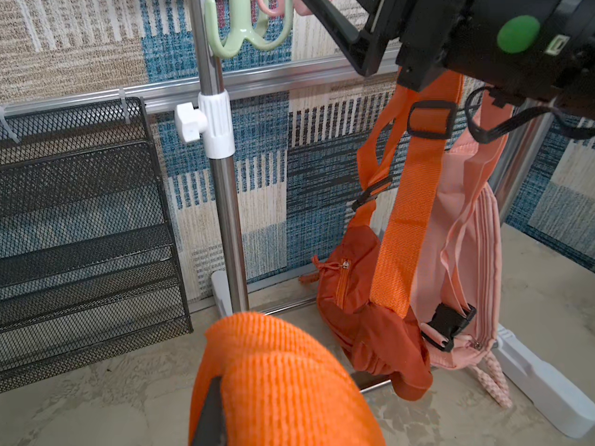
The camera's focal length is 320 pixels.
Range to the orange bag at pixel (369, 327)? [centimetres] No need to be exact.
Approximately 44 cm
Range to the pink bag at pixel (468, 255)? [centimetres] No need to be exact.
Approximately 48 cm
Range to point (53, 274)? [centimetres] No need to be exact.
Approximately 41 cm
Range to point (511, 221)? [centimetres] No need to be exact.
Approximately 92 cm
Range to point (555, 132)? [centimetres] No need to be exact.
Approximately 79 cm
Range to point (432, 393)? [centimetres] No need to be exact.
Approximately 50 cm
